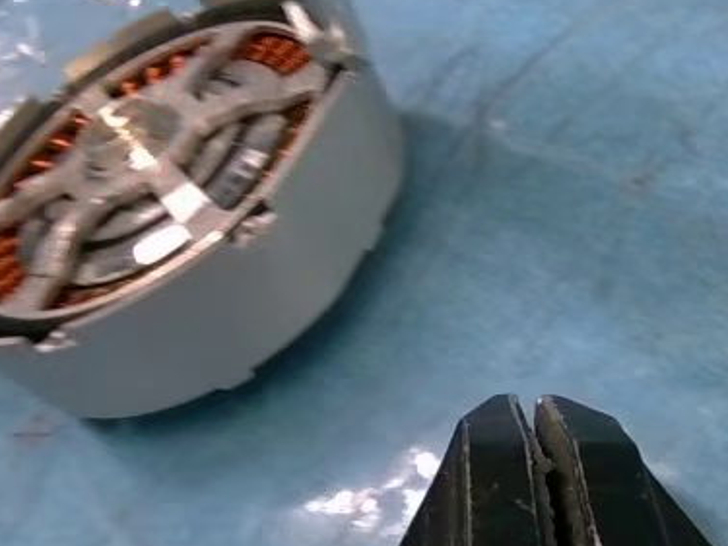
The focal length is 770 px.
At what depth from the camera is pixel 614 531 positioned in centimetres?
6.3

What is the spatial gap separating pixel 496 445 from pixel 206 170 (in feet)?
0.275

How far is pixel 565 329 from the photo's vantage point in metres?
0.125

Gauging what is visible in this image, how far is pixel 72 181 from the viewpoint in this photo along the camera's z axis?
6.18 inches

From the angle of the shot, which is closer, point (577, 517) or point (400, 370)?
point (577, 517)

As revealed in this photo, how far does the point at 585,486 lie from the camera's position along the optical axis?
0.069 meters

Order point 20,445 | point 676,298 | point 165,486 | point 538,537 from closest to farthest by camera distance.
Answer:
1. point 538,537
2. point 676,298
3. point 165,486
4. point 20,445

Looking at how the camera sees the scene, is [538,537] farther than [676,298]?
No

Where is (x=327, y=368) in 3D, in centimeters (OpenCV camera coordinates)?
(-0.7, 1.8, 14.3)

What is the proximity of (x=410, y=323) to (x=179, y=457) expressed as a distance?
0.165ft

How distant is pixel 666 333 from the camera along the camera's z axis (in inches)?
4.58

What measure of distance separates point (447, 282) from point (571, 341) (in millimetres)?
29

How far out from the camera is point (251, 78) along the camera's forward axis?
0.152m

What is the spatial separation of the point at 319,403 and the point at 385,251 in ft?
0.114

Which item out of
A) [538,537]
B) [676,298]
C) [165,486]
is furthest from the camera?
[165,486]

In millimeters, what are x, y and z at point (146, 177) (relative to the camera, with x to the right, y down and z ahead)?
(-39, -17, 145)

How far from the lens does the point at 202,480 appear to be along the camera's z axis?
0.458ft

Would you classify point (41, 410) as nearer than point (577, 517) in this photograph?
No

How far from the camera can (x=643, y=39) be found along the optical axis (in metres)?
0.163

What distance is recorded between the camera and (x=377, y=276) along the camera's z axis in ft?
0.498

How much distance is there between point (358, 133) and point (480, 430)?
68 millimetres

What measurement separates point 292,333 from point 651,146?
0.075 metres

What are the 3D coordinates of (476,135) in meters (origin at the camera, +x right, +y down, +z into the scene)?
(0.024, -0.029, 0.166)
